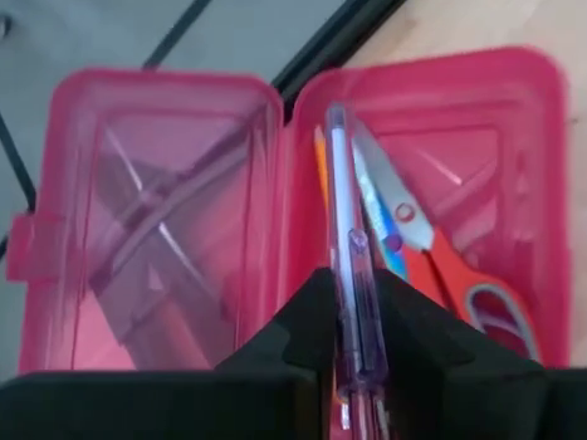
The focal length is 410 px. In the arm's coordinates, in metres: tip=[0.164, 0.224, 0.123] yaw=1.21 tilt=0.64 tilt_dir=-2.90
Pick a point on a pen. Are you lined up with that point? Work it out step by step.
Pen: pixel (355, 277)
Where the gripper would land if it went straight down: (354, 288)
Offset right in the image: about 0.003 m
Offset up in the image: about 0.003 m
Image right, in the arm's axes = (cos(yaw), sin(yaw)) = (cos(1.21), sin(1.21)) = (0.353, 0.936)
Image up, in the arm's axes = (-sin(yaw), cos(yaw)) = (-0.936, 0.353)
Move = offset right * image right + offset up * image up = 0.003 * (0.353, 0.936) + 0.003 * (-0.936, 0.353) = (-0.002, 0.004) m
Goal = tip + move = (0.164, 0.224) + (-0.002, 0.004) = (0.162, 0.228) m
Length of the move = sqrt((-0.002)^2 + 0.004^2) = 0.004 m
Lined up (within 0.02 m)? 0.004 < 0.02, so yes
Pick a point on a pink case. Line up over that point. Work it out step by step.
Pink case: pixel (541, 176)
Where the gripper would land if it went straight down: (354, 288)
Offset right in the image: about 0.063 m
Offset up in the image: about 0.058 m
Image right, in the arm's axes = (cos(yaw), sin(yaw)) = (cos(1.21), sin(1.21)) = (0.353, 0.936)
Image up, in the arm's axes = (-sin(yaw), cos(yaw)) = (-0.936, 0.353)
Move = offset right * image right + offset up * image up = 0.063 * (0.353, 0.936) + 0.058 * (-0.936, 0.353) = (-0.032, 0.079) m
Goal = tip + move = (0.164, 0.224) + (-0.032, 0.079) = (0.132, 0.303) m
Length of the move = sqrt((-0.032)^2 + 0.079^2) = 0.085 m
Lined up before moving (within 0.02 m)? 0.085 >= 0.02, so no
